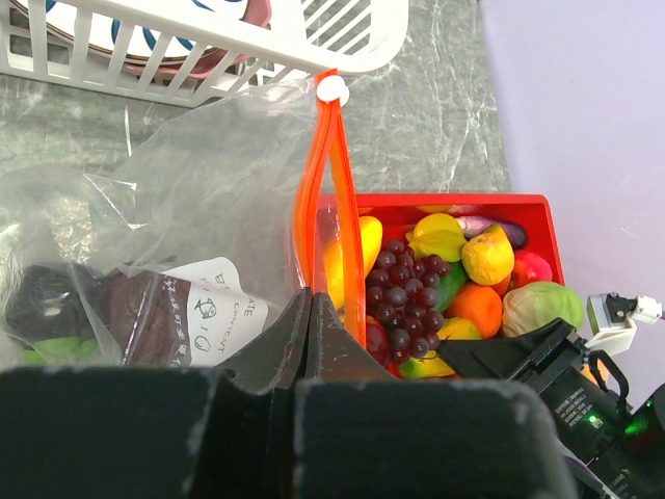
How far is the spot at pixel <570, 79> from me, looking through this camera? 25.4in
Please report the distance between the lens and the spot at pixel <493, 125>. 27.4in
Report the depth value at the spot at pixel <471, 127>. 25.7in
How much distance separates the camera from the spot at pixel <558, 206>? 26.6in
Is the spot at pixel <379, 116> less than 27in from the camera? True or false? True
Now determine: the spot at pixel <107, 16> or the spot at pixel <459, 215>, which is farther from the camera? The spot at pixel <459, 215>
For the log: distance between the spot at pixel <570, 79> and the spot at pixel <107, 16>? 26.7in
How far do you reckon the spot at pixel <493, 125> is from the spot at pixel <471, 127>? 2.7in
